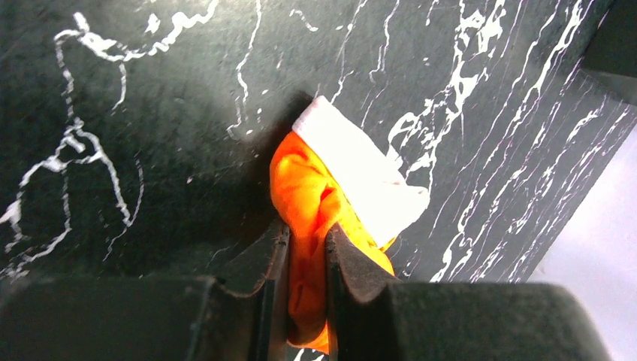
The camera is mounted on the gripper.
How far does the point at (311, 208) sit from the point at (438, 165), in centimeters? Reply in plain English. approx 13.3 centimetres
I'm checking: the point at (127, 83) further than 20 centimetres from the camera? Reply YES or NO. NO
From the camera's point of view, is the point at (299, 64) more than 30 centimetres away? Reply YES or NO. NO
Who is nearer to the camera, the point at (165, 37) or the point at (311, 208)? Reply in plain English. the point at (165, 37)
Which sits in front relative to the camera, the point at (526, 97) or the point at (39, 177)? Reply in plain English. The point at (39, 177) is closest.
